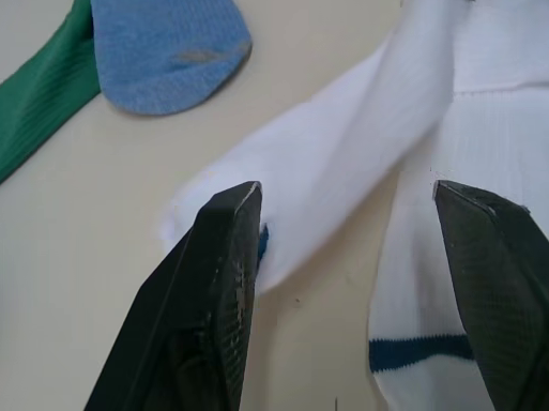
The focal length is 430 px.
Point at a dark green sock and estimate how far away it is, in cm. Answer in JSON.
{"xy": [23, 111], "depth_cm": 21.5}
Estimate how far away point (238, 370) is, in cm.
7.1
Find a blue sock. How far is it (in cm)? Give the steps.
Location: (172, 35)
Opposite edges: (94, 35), (233, 1)
Apparent size = sqrt((233 - 94)**2 + (35 - 1)**2) = 143 px
True size ~ 7.8 cm
Depth = focal length * true size / apparent size = 430 * 7.8 / 143 = 23.5 cm
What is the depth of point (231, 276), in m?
0.069
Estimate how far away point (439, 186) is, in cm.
10.2
